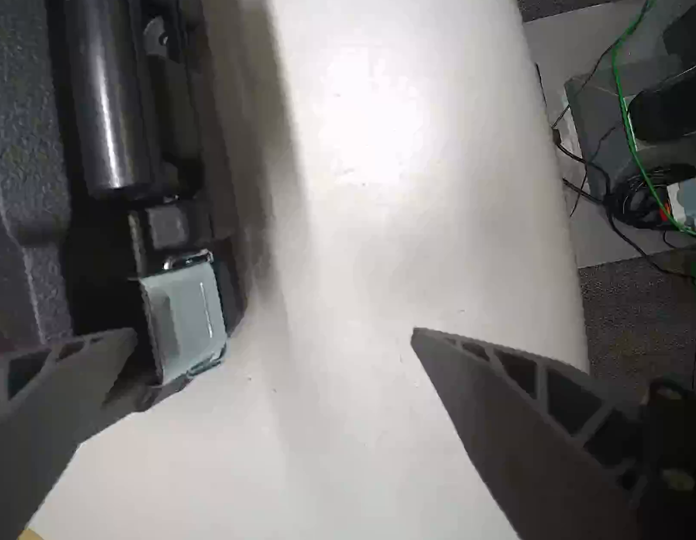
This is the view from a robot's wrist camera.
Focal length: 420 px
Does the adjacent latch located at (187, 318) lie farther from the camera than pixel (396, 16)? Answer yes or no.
No
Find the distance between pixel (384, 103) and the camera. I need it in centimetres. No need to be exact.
18 centimetres
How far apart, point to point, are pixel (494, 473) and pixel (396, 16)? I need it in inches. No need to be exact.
7 inches
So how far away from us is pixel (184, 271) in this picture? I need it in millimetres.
132 millimetres
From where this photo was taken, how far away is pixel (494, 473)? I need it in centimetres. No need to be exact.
9 centimetres
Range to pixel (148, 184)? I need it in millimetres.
107 millimetres
